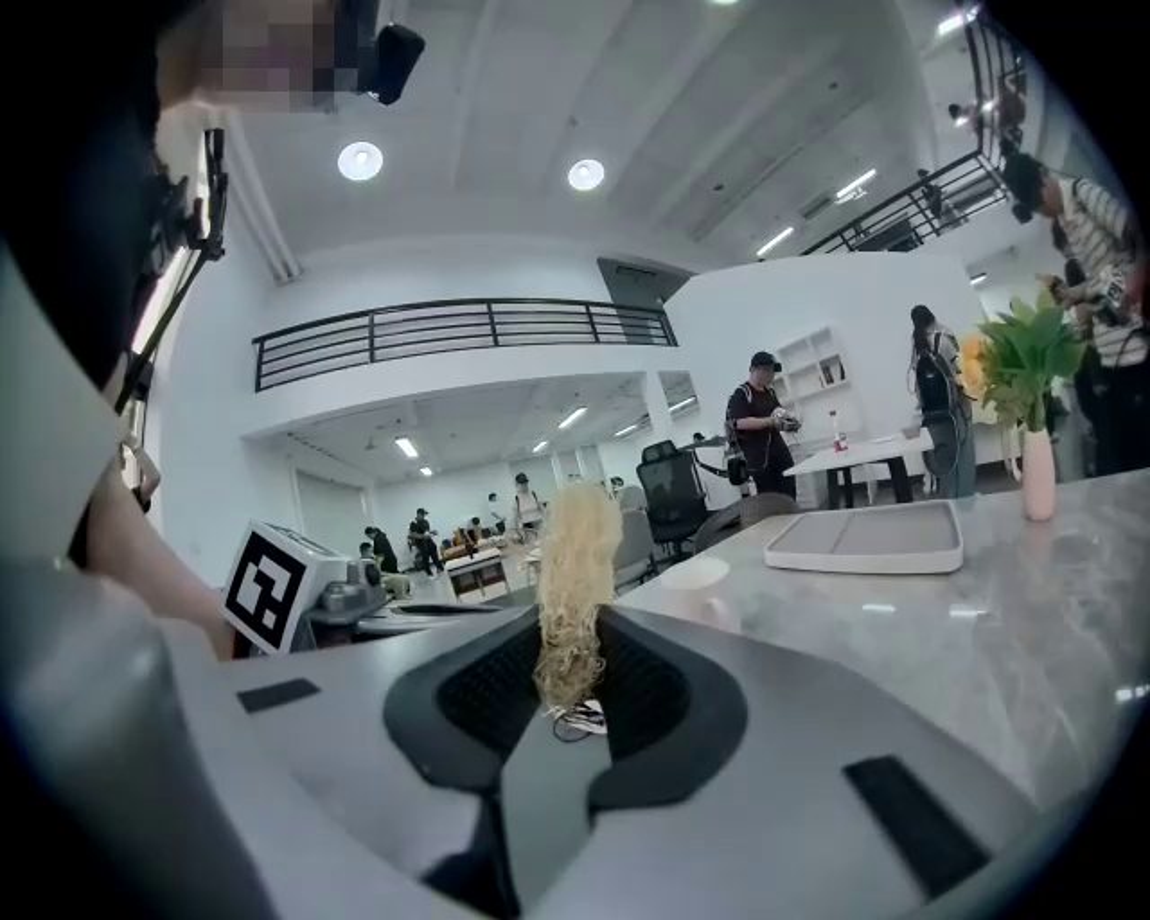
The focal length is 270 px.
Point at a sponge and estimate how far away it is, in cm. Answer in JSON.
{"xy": [575, 593], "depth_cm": 9.6}
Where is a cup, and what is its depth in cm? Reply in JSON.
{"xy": [694, 575], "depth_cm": 27.8}
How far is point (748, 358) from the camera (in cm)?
307.7
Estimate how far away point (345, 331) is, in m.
2.408
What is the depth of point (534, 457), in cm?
549.5
